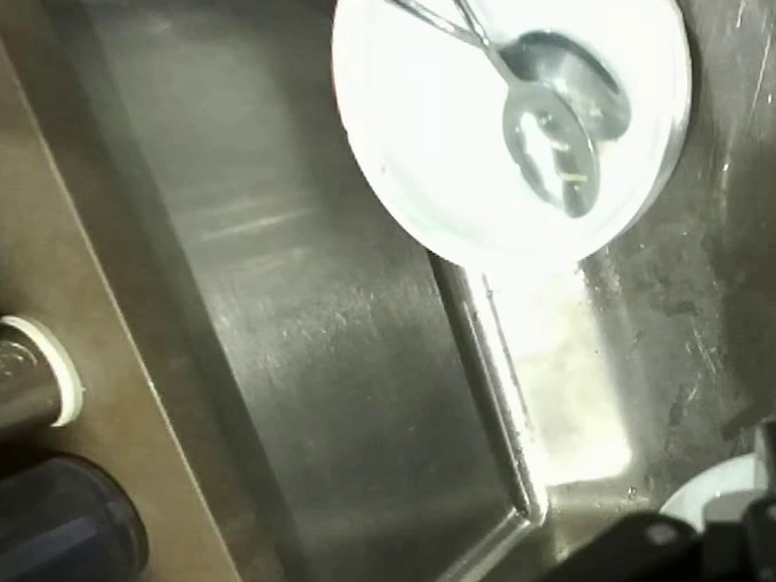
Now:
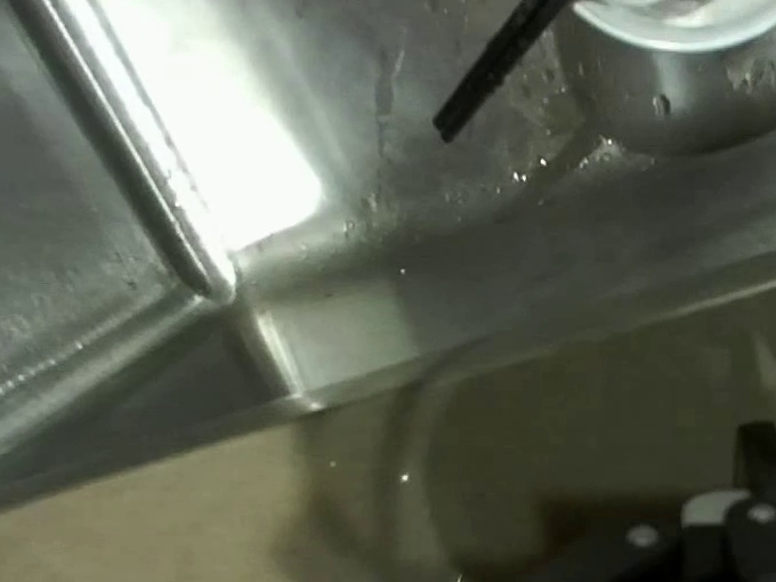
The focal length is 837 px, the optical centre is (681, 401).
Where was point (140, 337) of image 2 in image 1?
[482, 562]
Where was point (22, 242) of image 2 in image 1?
[427, 498]
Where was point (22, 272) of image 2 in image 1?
[424, 520]
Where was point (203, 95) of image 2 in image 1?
[555, 386]
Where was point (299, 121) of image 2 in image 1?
[614, 416]
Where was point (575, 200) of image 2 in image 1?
out of view
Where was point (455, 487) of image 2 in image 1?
out of view
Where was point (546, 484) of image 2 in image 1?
out of view
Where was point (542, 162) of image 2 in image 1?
out of view
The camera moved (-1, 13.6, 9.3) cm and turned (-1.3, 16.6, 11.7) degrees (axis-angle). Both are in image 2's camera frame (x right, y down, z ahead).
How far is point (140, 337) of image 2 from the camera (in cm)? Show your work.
Same point in image 1: (482, 562)
Lens distortion: small
Corrected for the turn = (482, 562) rotated by (1.3, -16.6, -11.7) degrees = (243, 627)
Shift in y = 627 - 337 = 290 px
Pixels from centre = 627 - 401 = 226 px
Depth = (focal length * move down - pixels from centre * move ahead) / shift = (837 * 13.6 - 226 * 9.3) / 290 = (11383.2 - 2101.8) / 290 = 9281.4 / 290 = 32.0 cm
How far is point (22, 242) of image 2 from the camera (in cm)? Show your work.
Same point in image 1: (427, 498)
Lens distortion: small
Corrected for the turn = (427, 498) rotated by (1.3, -16.6, -11.7) degrees = (159, 575)
Shift in y = 575 - 242 = 333 px
Pixels from centre = 575 - 401 = 174 px
Depth = (focal length * move down - pixels from centre * move ahead) / shift = (837 * 13.6 - 174 * 9.3) / 333 = (11383.2 - 1618.2) / 333 = 9765 / 333 = 29.3 cm
